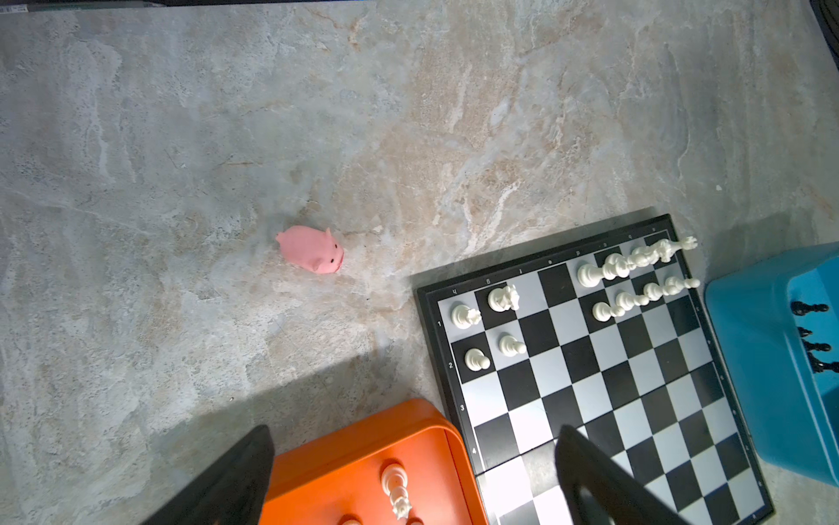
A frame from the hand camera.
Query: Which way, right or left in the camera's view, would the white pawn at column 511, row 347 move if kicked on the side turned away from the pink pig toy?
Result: left
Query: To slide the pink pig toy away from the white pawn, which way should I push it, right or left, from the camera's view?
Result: left
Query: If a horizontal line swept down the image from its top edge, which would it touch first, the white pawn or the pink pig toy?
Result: the pink pig toy
